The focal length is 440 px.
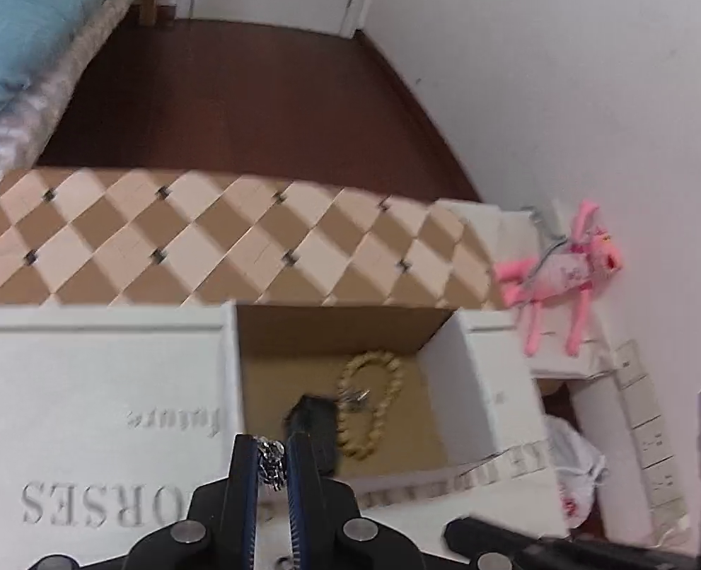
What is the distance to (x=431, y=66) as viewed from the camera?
1.52 meters

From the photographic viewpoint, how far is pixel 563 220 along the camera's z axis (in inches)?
37.15

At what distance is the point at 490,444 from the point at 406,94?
169.5 cm

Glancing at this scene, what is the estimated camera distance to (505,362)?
418mm

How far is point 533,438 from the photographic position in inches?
14.77

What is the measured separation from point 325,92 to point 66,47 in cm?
122.6

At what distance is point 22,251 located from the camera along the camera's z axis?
1.010 ft

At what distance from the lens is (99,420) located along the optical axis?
254 mm

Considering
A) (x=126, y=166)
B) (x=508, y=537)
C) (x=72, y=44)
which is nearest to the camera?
(x=508, y=537)

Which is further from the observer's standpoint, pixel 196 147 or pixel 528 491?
pixel 196 147

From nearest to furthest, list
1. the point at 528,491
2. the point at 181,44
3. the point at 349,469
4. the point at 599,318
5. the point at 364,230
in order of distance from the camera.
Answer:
the point at 349,469
the point at 528,491
the point at 364,230
the point at 599,318
the point at 181,44

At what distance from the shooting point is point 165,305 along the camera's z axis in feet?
1.07

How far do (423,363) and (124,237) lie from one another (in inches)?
11.43

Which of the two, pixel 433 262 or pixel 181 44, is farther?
pixel 181 44

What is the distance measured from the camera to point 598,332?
85.3 cm

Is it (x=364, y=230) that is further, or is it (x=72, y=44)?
(x=72, y=44)

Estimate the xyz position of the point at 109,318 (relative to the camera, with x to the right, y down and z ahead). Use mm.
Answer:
(-188, 24, 303)

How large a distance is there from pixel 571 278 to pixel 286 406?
0.76m

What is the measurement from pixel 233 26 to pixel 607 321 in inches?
79.81

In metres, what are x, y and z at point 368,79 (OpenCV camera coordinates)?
(0.117, -0.936, 1.832)

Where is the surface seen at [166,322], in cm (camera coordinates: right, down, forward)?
(-14.4, 2.8, 31.9)

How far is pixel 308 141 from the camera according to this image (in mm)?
1356

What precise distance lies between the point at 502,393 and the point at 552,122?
88.8cm
